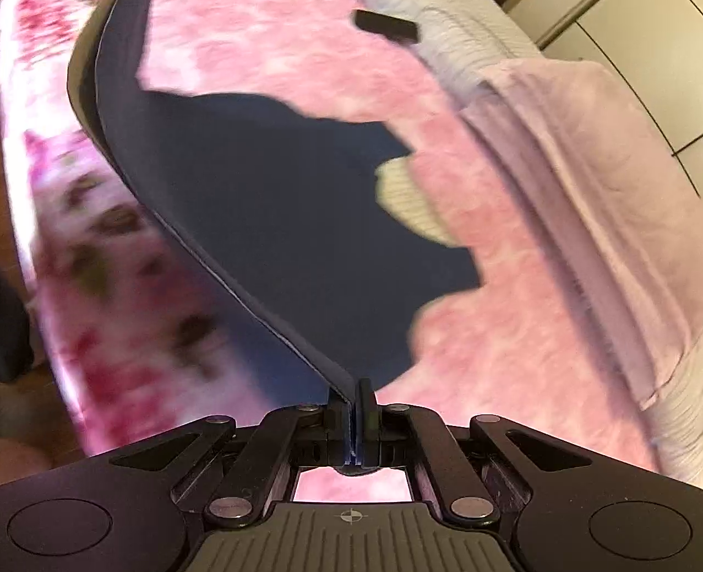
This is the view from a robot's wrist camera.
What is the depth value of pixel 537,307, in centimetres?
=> 68.9 cm
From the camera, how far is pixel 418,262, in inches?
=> 23.4 in
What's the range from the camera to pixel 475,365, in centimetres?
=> 56.7 cm
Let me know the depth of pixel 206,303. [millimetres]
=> 408 mm
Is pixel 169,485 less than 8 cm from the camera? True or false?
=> true
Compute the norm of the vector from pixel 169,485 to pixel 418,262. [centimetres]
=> 55.5 cm
